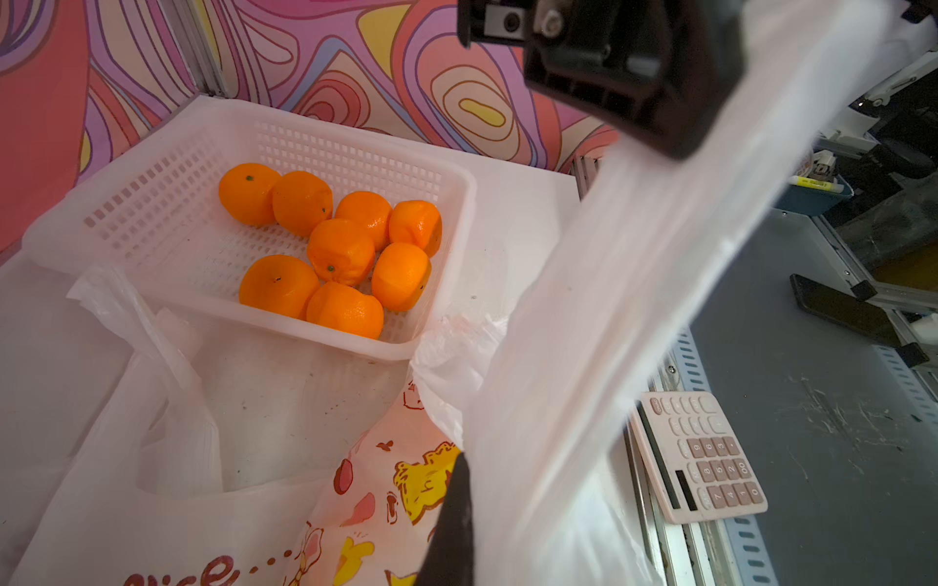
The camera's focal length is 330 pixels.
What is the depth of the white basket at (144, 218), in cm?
31.5
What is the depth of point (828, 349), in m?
0.498
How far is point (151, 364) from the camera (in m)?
0.315
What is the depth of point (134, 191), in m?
0.332
